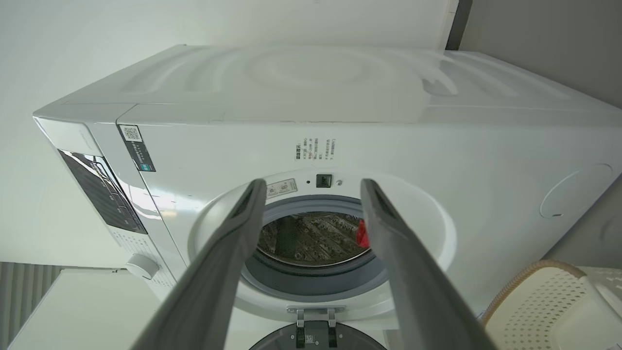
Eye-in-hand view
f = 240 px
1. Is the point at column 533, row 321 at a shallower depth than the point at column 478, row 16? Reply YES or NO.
YES
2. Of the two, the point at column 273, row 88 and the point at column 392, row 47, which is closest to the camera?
The point at column 273, row 88 is closer.
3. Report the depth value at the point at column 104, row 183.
I'd say 12.9 in.
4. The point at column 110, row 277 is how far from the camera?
Roughly 51.3 in from the viewpoint.
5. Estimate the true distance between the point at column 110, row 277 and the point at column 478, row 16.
Close to 80.1 in.
